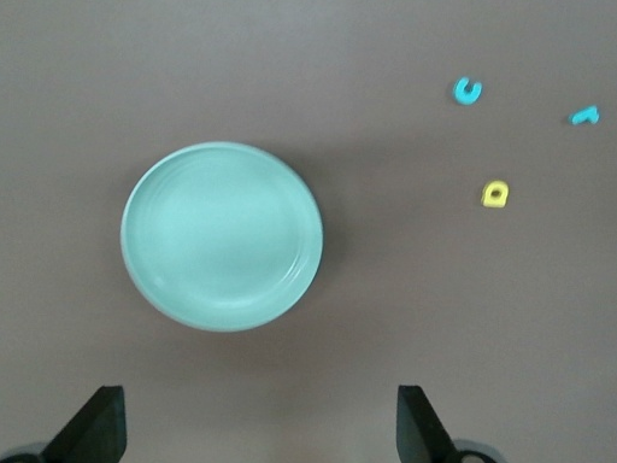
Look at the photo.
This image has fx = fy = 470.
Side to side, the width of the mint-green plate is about 19.8cm.
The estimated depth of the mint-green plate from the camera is 48.1cm.
